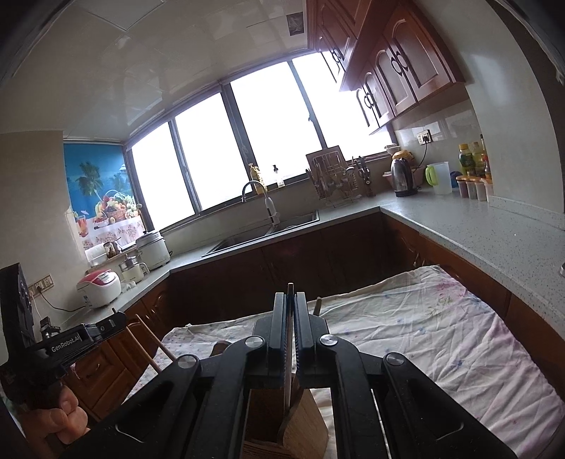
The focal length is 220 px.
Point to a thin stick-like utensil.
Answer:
[289, 367]

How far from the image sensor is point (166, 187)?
6.564ft

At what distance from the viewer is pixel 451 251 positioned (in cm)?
47.4

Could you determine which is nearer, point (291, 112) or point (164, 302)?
point (164, 302)

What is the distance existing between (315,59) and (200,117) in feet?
4.19

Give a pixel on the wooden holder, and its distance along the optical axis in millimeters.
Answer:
(297, 424), 136 millimeters

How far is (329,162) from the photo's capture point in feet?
4.80

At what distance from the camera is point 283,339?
0.286ft

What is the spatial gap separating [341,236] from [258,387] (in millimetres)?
1164

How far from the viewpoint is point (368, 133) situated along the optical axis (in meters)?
1.55

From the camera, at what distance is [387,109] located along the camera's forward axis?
1031 millimetres

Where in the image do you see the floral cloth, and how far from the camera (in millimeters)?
(441, 335), 276 millimeters

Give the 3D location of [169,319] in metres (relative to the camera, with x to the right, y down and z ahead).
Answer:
(-0.783, 0.512, 1.231)

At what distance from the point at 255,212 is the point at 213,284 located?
71.0cm

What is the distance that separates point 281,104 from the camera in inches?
66.85

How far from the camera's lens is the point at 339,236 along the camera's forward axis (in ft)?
3.90

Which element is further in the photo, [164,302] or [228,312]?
[228,312]

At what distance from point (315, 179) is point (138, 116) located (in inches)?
76.10

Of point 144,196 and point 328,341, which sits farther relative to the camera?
point 144,196

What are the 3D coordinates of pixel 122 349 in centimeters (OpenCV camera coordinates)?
(-86.2, 55.7, 78.4)
